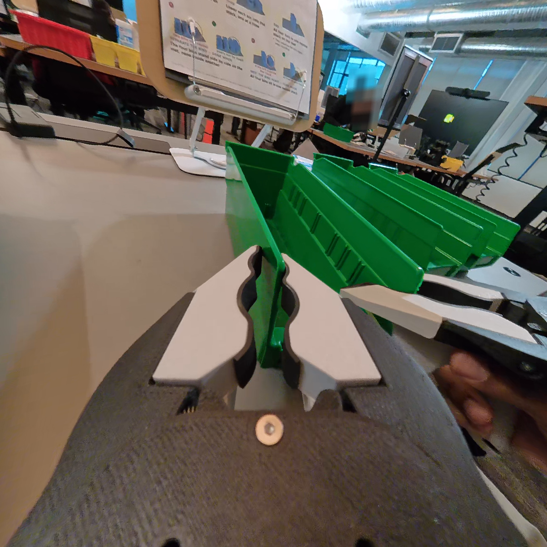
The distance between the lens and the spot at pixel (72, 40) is one hundred fourteen centimetres.
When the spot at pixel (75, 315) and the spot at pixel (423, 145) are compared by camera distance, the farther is the spot at pixel (423, 145).
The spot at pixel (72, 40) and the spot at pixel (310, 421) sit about one hundred ninety-one centimetres from each other.
